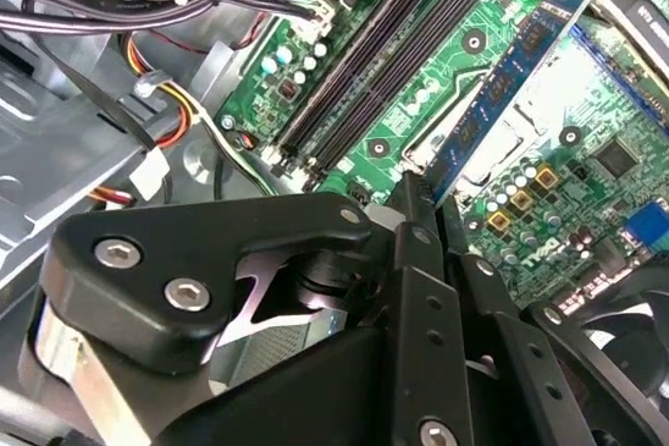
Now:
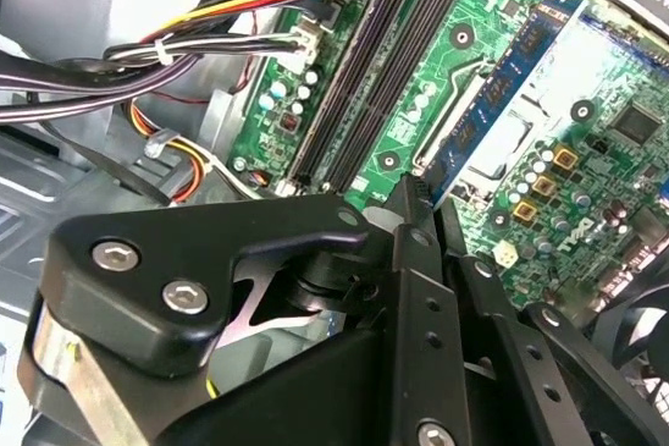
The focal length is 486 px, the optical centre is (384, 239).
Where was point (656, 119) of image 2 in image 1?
[634, 157]
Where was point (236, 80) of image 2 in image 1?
[240, 36]
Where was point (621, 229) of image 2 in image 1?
[584, 254]
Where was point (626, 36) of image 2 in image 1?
[630, 73]
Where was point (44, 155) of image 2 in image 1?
[16, 72]
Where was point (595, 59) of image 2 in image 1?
[592, 90]
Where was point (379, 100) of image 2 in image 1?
[381, 87]
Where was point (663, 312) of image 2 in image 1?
[611, 336]
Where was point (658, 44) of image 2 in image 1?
[659, 87]
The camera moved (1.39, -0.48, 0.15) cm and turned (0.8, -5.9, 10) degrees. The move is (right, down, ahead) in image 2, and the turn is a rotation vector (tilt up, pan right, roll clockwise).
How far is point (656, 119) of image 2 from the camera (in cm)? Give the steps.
In image 1: (634, 157)
Lens distortion: small
Without the rotation = (634, 157) rotated by (-0.8, 5.9, -10) degrees = (681, 110)
Disparity in x = 681 - 656 = 25 px
Pixels from centre = 681 - 384 = 297 px
Depth = (focal length * move right - pixels from centre * move ahead) / disparity = (486 * 1.39 - 297 * 0.15) / 25 = (675.54 - 44.55) / 25 = 630.99 / 25 = 25.2 cm
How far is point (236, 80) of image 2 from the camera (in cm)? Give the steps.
In image 1: (240, 36)
Lens distortion: small
Without the rotation = (240, 36) rotated by (-0.8, 5.9, -10) degrees = (262, 72)
Disparity in x = 262 - 236 = 26 px
Pixels from centre = 262 - 384 = -122 px
Depth = (focal length * move right - pixels from centre * move ahead) / disparity = (486 * 1.39 - (-122) * 0.15) / 26 = (675.54 - (-18.3)) / 26 = 693.84 / 26 = 26.7 cm
